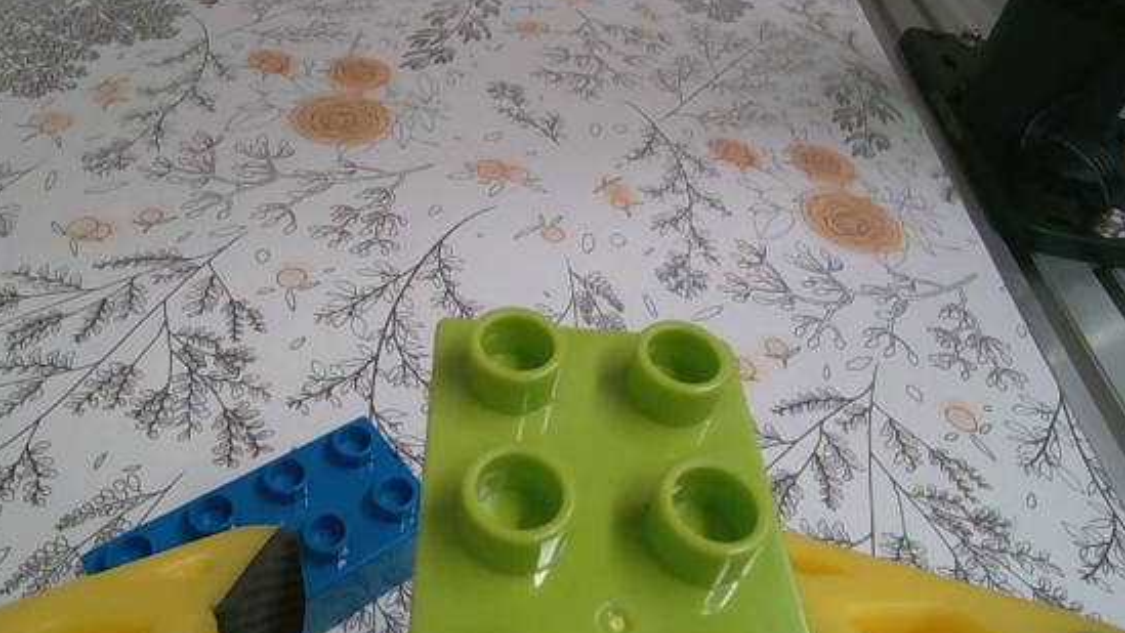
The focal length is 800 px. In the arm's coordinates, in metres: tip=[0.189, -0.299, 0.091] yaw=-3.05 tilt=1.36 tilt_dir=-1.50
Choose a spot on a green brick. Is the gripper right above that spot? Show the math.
Green brick: at (607, 607)
Where the gripper would land: (499, 563)
Offset right in the picture ≈ 0.005 m
Offset up in the picture ≈ -0.020 m
Picture right, in the arm's axes = (cos(yaw), sin(yaw)) = (cos(-3.05), sin(-3.05)) = (-0.996, -0.091)
Picture up, in the arm's axes = (-sin(yaw), cos(yaw)) = (0.091, -0.996)
Move = offset right × picture right + offset up × picture up = 0.005 × (-0.996, -0.091) + (-0.020) × (0.091, -0.996) = (-0.007, 0.019) m
New position = tip + move = (0.189, -0.299) + (-0.007, 0.019) = (0.182, -0.280) m
Length of the move = √((-0.007)² + 0.019²) = 0.02025 m
Lined up (within 0.02 m)? 0.02025 ≥ 0.02, so no
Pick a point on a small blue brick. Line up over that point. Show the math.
Small blue brick: at (343, 490)
Where the gripper would land: (499, 563)
Offset right in the picture ≈ -0.026 m
Offset up in the picture ≈ 0.051 m
Picture right, in the arm's axes = (cos(yaw), sin(yaw)) = (cos(-3.05), sin(-3.05)) = (-0.996, -0.091)
Picture up, in the arm's axes = (-sin(yaw), cos(yaw)) = (0.091, -0.996)
Move = offset right × picture right + offset up × picture up = -0.026 × (-0.996, -0.091) + 0.051 × (0.091, -0.996) = (0.031, -0.048) m
New position = tip + move = (0.189, -0.299) + (0.031, -0.048) = (0.220, -0.347) m
Length of the move = √(0.031² + (-0.048)²) = 0.057 m
Already lined up (within 0.02 m)? 0.057 ≥ 0.02, so no
